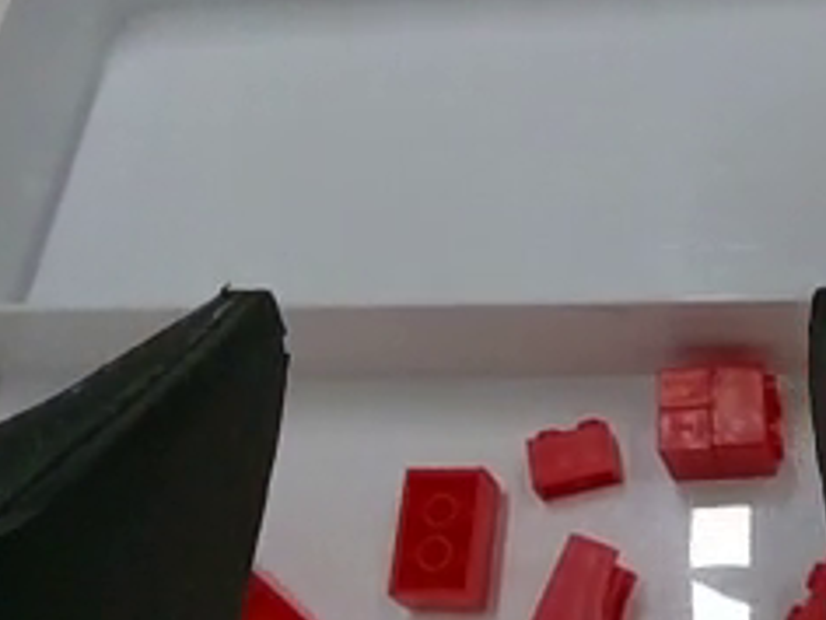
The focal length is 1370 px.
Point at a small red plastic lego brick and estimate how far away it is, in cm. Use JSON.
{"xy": [449, 502], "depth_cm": 25.2}
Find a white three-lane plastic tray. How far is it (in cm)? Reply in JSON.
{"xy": [533, 134], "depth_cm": 30.3}
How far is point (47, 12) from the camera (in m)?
0.326
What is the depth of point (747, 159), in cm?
28.7
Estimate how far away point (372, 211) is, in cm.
30.1
